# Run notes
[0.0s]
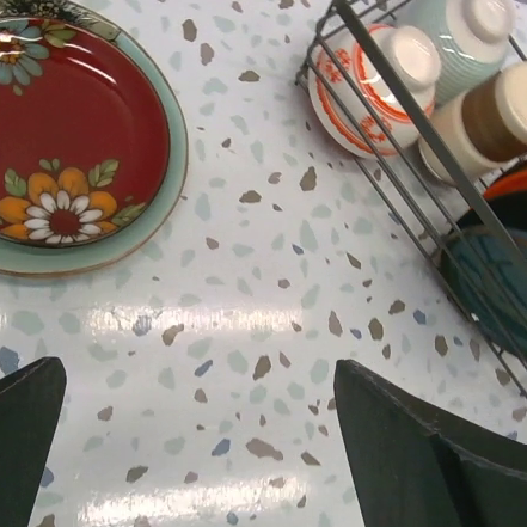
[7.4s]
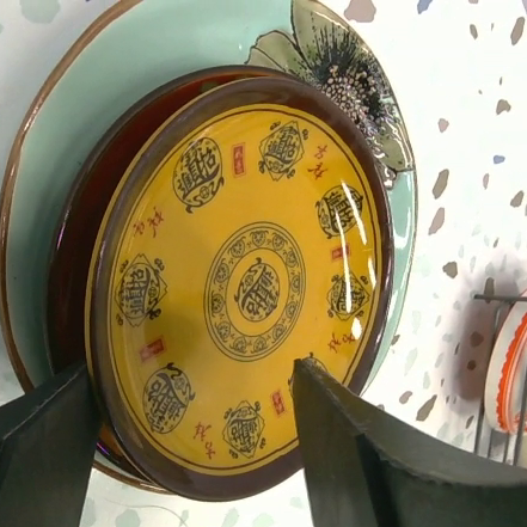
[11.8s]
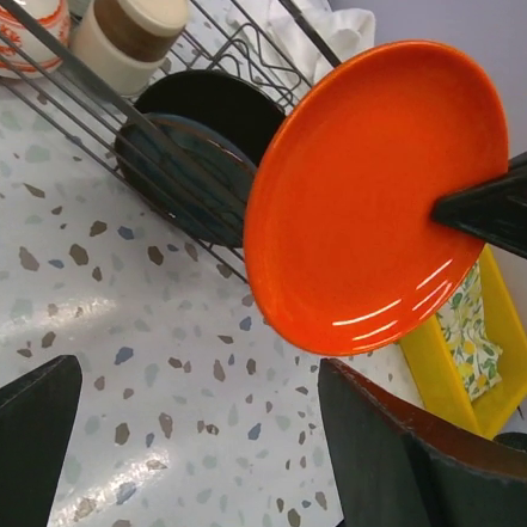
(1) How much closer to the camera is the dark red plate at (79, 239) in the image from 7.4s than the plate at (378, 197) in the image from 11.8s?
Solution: 107 millimetres
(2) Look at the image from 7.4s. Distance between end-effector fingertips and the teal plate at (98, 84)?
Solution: 91 millimetres
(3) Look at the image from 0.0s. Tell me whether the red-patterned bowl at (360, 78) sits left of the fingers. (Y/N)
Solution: N
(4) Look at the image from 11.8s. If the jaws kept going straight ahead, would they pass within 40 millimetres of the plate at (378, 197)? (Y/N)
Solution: N
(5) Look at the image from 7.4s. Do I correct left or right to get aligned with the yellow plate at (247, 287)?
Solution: right
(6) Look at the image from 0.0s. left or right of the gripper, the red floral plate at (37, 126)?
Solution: left
